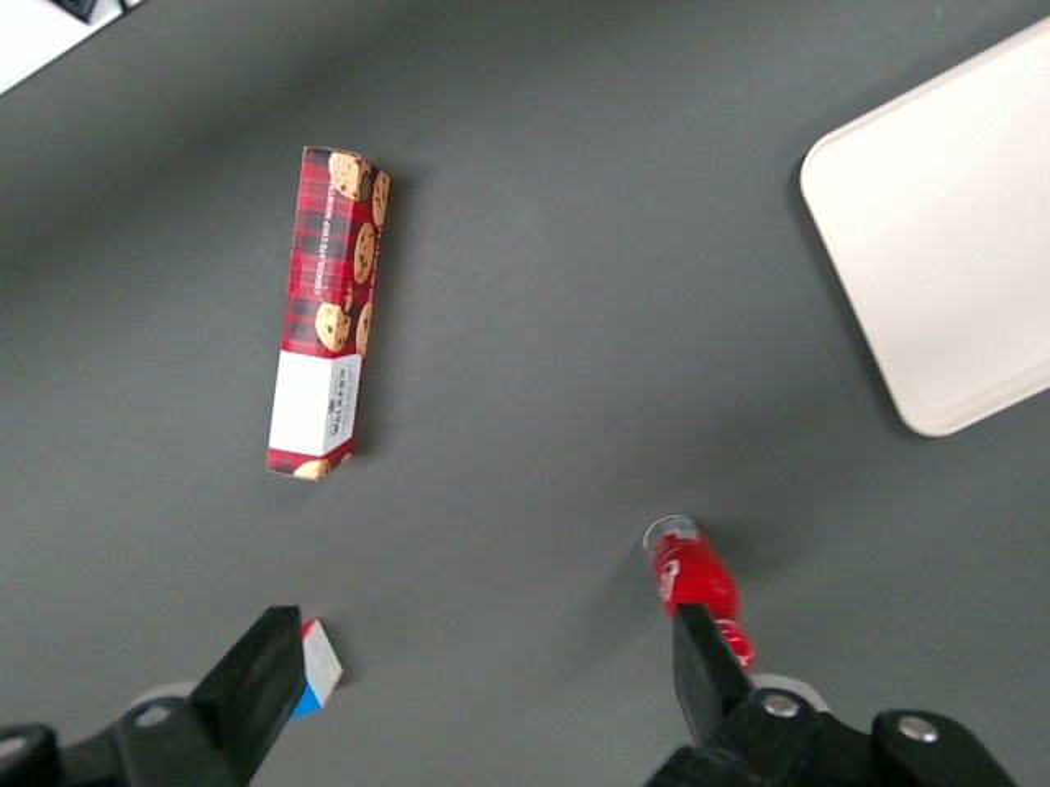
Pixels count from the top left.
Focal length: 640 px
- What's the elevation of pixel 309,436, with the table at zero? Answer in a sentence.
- Measured up from the table, pixel 309,436 is at 8.5 cm.
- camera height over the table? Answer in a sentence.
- The lens's height over the table is 53.3 cm.
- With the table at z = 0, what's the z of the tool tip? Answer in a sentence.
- The tool tip's height over the table is 37.9 cm.
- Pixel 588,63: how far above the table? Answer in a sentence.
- Relative to the table, the height of pixel 588,63 is 0.0 cm.
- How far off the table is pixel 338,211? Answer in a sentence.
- Measured up from the table, pixel 338,211 is at 8.2 cm.
